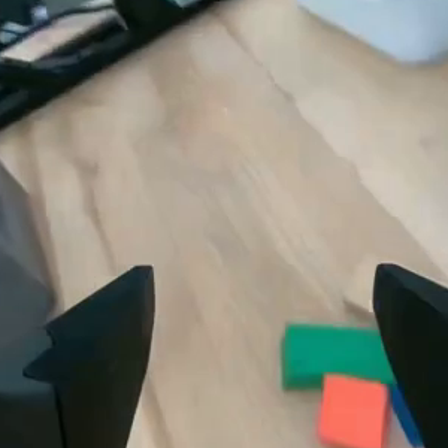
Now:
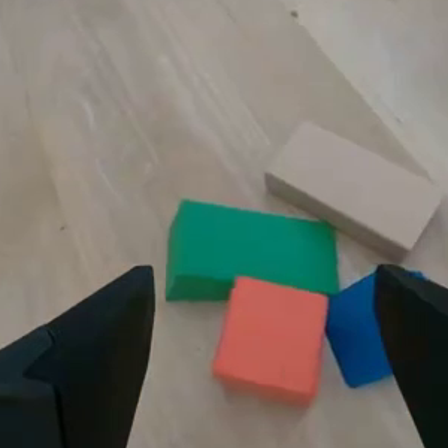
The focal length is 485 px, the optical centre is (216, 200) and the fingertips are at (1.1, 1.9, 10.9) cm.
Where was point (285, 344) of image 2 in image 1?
[360, 418]
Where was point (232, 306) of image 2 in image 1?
[325, 393]
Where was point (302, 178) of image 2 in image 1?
[365, 297]
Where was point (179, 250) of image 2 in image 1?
[289, 356]
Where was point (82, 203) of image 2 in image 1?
[220, 324]
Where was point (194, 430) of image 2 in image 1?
out of view
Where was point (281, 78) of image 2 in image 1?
[348, 220]
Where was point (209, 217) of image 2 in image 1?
[306, 332]
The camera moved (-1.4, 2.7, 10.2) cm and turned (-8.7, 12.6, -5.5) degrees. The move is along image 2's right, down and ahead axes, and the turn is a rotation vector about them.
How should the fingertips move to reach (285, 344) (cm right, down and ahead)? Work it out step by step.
Match in image 1: (360, 418)
Lens distortion: small
With the camera's turn undone = (360, 418) rotated by (8.7, -12.6, 5.5) degrees = (229, 335)
Shift in x = 229 - 285 = -56 px
Pixels from centre = 229 - 216 = 13 px
Depth = (focal length × move right - pixels from centre × move ahead) / shift = (485 × (-1.4) - 13 × 10.2) / (-56) = (-679 - 132.6) / (-56) = -811.6 / (-56) = 14.5 cm
Right of the camera = (x - centre x) × depth / focal length = (285 - 216) × 14.5 / 485 = 2.1 cm
Down from the camera = (y - centre y) × depth / focal length = (344 - 200) × 14.5 / 485 = 4.3 cm
From the fingertips = (right, down, depth) - fingertips = (2.1, 4.3, 14.5) - (1.1, 1.9, 10.9) = (1.0, 2.4, 3.6) cm
Between the fingers? no
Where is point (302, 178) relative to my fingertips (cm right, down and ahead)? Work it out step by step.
Match in image 1: (365, 297)
Lens distortion: small
With the camera's turn undone = (365, 297) rotated by (8.7, -12.6, 5.5) degrees = (246, 228)
Shift in x = 246 - 302 = -56 px
Pixels from centre = 246 - 216 = 30 px
Depth = (focal length × move right - pixels from centre × move ahead) / shift = (485 × (-1.4) - 30 × 10.2) / (-56) = (-679 - 306) / (-56) = -985 / (-56) = 17.6 cm
Right of the camera = (x - centre x) × depth / focal length = (302 - 216) × 17.6 / 485 = 3.1 cm
Down from the camera = (y - centre y) × depth / focal length = (178 - 200) × 17.6 / 485 = -0.8 cm
From the fingertips = (right, down, depth) - fingertips = (3.1, -0.8, 17.6) - (1.1, 1.9, 10.9) = (2.0, -2.7, 6.7) cm
Between the fingers? no
